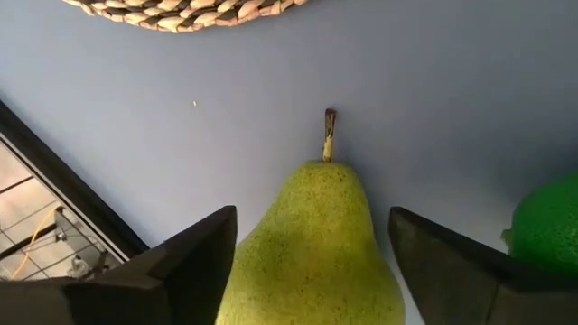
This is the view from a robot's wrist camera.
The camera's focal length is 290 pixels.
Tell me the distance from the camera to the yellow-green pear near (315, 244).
9.2 centimetres
